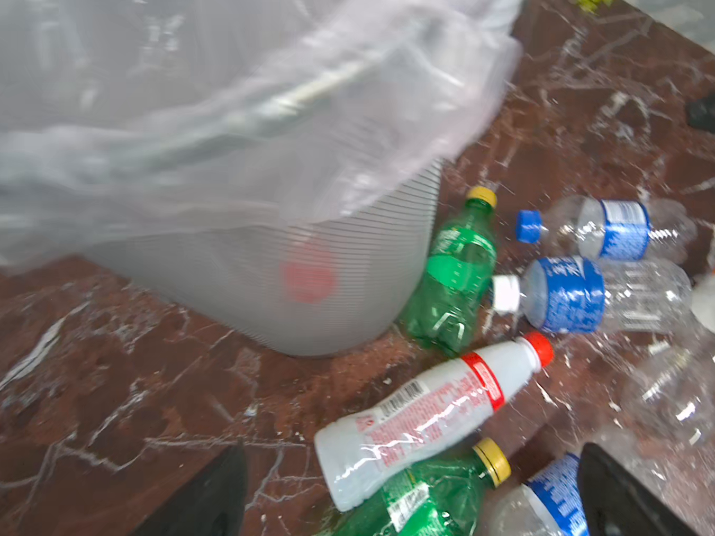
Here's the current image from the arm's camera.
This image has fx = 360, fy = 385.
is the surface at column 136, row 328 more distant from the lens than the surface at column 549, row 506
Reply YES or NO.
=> YES
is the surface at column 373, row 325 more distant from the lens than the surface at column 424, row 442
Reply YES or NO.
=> YES
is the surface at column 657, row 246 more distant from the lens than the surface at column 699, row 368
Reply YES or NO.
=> YES
